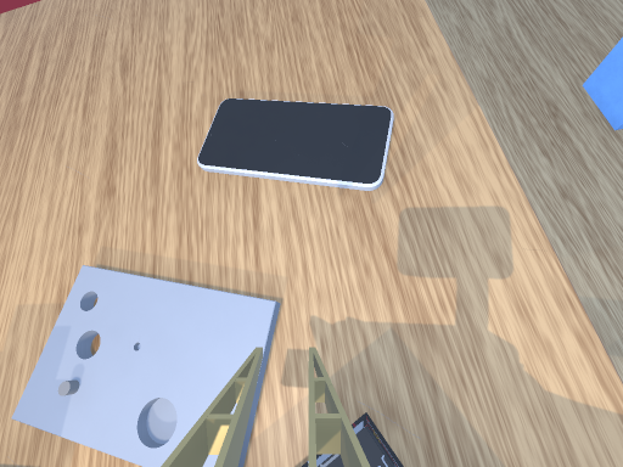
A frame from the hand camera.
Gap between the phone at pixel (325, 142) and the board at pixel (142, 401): 9 centimetres
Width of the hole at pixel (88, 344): 2 centimetres
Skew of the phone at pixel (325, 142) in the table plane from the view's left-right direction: 13°
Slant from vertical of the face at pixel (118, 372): 90°
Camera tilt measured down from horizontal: 67°
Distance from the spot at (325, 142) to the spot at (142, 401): 21 centimetres
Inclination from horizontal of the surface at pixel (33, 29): 0°
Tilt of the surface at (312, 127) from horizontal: 0°
